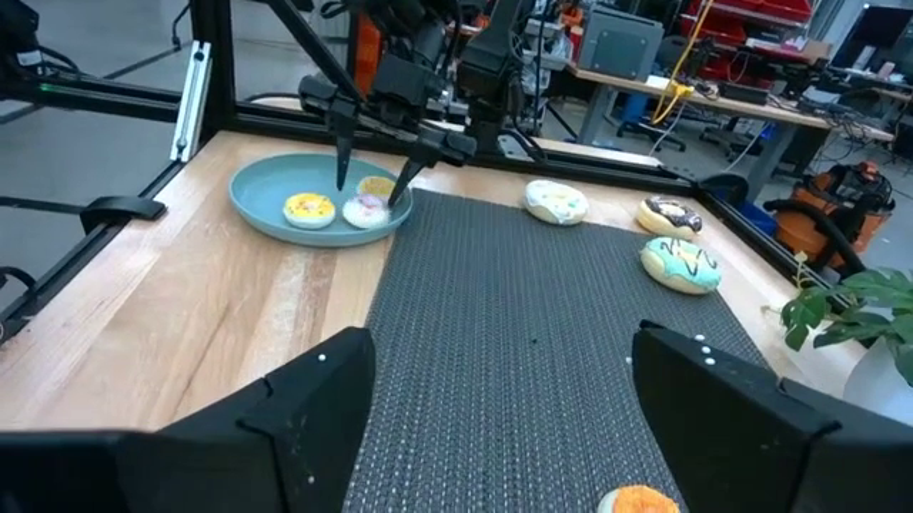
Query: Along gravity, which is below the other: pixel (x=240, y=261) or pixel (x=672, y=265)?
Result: pixel (x=240, y=261)
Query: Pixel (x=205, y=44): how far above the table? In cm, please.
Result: 10.1
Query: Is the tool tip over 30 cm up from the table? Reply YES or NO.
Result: NO
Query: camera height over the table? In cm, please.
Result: 25.1
